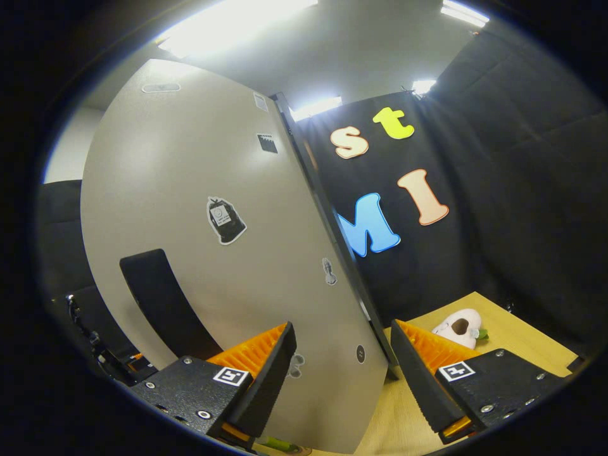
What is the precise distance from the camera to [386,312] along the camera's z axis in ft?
2.61

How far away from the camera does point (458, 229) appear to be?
0.74 metres

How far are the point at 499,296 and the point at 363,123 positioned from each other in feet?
4.44

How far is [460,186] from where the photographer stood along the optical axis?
0.75 meters

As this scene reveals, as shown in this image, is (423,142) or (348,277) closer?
(348,277)

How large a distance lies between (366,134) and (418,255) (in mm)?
799

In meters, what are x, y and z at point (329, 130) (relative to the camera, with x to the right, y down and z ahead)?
(0.129, -0.682, 1.104)

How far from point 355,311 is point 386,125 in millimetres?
1116

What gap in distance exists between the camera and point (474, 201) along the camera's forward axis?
2.257 feet

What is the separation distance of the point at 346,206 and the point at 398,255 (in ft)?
1.19

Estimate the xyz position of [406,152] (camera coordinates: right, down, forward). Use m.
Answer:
(0.520, -0.459, 0.891)

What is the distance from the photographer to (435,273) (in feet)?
2.46

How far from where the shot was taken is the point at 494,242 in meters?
0.61

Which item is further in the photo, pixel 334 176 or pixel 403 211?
pixel 334 176

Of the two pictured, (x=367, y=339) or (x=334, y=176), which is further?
(x=334, y=176)

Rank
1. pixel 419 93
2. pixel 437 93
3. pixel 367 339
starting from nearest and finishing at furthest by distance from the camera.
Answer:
pixel 367 339 → pixel 437 93 → pixel 419 93

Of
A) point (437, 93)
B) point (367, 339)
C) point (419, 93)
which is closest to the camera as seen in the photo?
point (367, 339)

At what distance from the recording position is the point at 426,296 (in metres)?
0.74

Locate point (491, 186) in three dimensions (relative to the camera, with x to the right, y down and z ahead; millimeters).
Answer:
(798, -219, 576)

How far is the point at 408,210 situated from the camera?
842mm

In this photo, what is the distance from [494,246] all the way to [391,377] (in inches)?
30.67

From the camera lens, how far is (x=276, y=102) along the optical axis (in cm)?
39.0

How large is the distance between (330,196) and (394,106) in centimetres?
79.1
